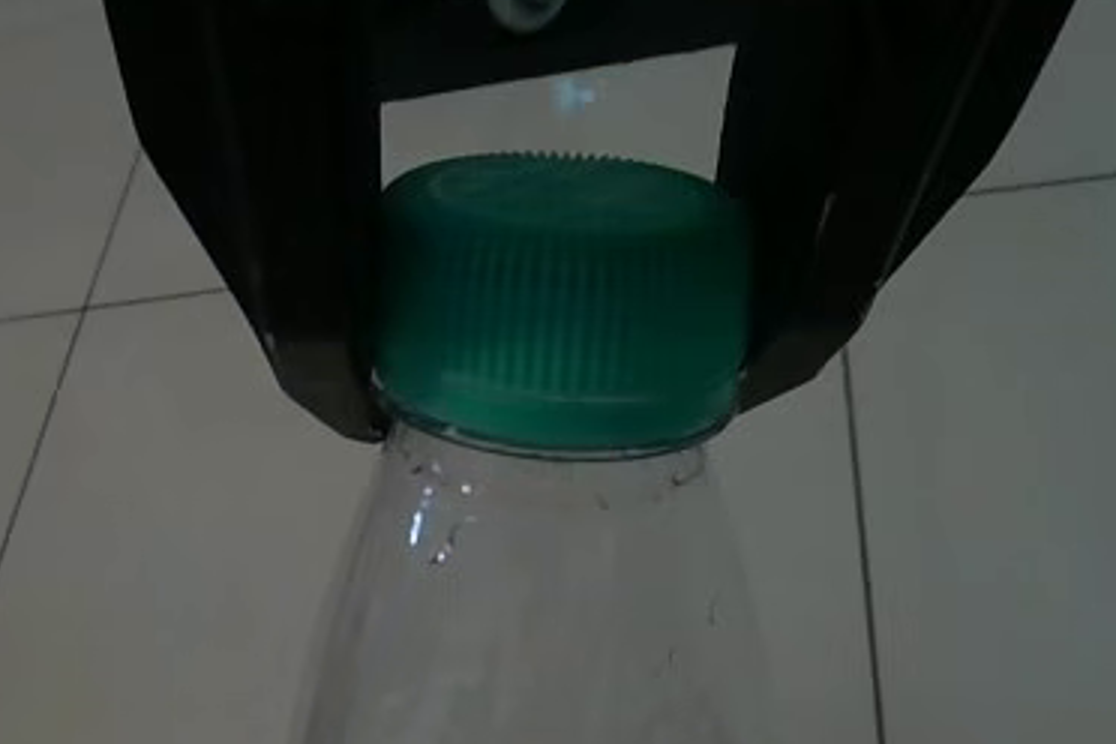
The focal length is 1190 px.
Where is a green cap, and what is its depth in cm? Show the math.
Location: (565, 295)
Opposite edges: (381, 295), (744, 313)
Span in pixels = √((744 − 381)² + (313 − 295)²) = 363 px
Physical span ≈ 2.6 cm
Distance from the camera = focal length × physical span / span in pixels = 1190 × 2.6 / 363 = 8.5 cm
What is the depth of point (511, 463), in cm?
8.8
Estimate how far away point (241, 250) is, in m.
0.076
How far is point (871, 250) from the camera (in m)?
0.079
